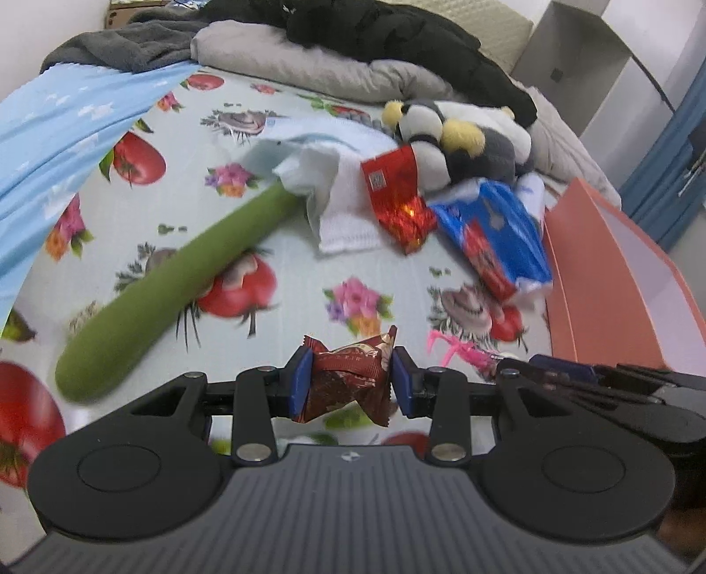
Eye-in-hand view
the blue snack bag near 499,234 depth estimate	13.2 in
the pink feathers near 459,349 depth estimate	10.3 in
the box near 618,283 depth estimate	9.2 in
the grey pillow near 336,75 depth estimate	20.3 in
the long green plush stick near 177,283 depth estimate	7.5 in
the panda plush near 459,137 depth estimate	13.7 in
